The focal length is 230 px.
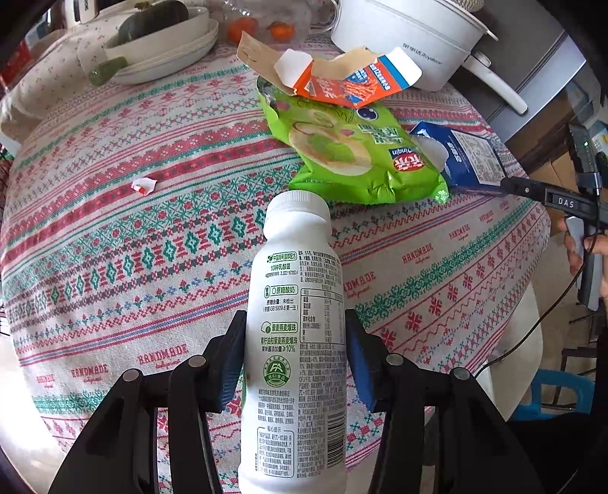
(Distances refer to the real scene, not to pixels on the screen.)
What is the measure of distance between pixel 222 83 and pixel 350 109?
15.1 centimetres

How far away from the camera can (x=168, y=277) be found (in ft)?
0.465

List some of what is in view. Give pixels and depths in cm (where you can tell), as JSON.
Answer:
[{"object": "counter", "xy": [113, 236], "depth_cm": 14.1}, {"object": "white yoghurt bottle", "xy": [294, 334], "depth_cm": 8.7}, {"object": "green snack bag", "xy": [342, 151], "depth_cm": 16.1}, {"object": "torn orange carton", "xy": [342, 77]}, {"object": "small red-and-white scrap", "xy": [143, 185], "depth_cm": 15.5}]

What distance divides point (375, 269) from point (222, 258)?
11.1 centimetres

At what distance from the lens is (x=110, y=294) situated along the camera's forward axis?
12.9cm

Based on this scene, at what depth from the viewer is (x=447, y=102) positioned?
0.913ft

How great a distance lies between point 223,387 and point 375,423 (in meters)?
0.132

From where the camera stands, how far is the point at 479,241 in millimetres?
201

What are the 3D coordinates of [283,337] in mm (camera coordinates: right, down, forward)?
(-6, 31, 87)

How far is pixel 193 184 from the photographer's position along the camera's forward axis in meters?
0.164

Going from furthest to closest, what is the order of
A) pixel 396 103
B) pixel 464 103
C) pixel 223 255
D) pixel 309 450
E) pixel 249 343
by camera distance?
pixel 464 103 → pixel 396 103 → pixel 223 255 → pixel 249 343 → pixel 309 450

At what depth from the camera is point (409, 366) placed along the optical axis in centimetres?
6.9

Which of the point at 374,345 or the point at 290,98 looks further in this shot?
the point at 290,98

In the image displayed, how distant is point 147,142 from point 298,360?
0.222 metres

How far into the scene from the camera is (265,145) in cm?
18.5

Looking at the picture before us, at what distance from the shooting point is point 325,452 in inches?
2.62

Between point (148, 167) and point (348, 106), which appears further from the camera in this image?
point (348, 106)

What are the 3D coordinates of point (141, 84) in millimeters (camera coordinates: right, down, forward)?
(-205, -225, 190)
